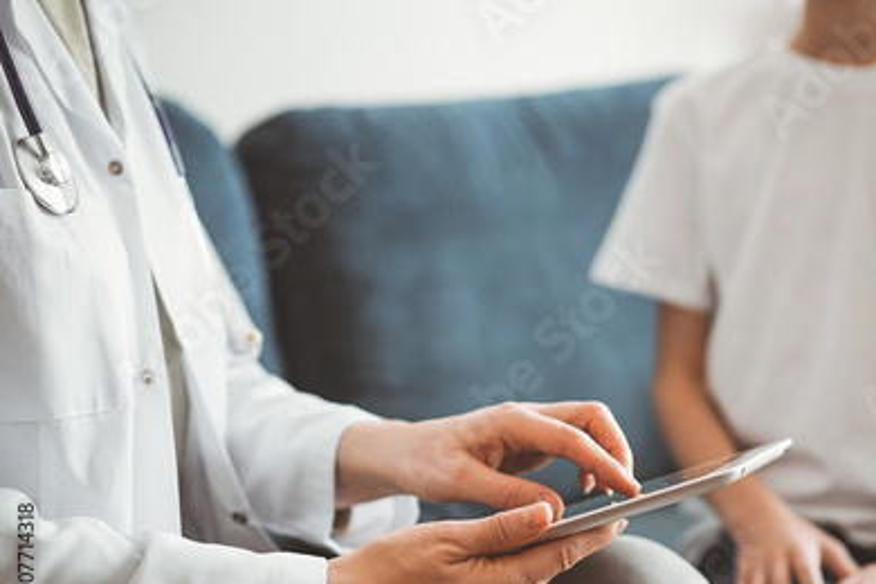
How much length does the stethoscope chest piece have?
6 cm
